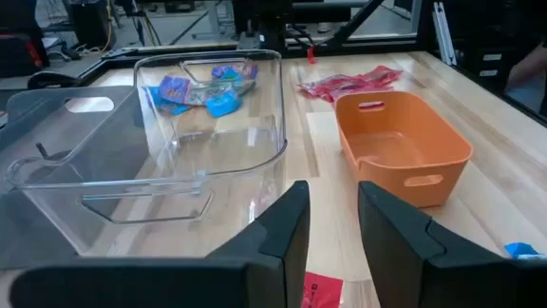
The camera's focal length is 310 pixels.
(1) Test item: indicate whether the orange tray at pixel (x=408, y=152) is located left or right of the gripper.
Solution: Right.
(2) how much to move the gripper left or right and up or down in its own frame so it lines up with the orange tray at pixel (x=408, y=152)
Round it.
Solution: Right 11 cm and down 8 cm.
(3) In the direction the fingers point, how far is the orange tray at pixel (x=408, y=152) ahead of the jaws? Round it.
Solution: 24 cm.
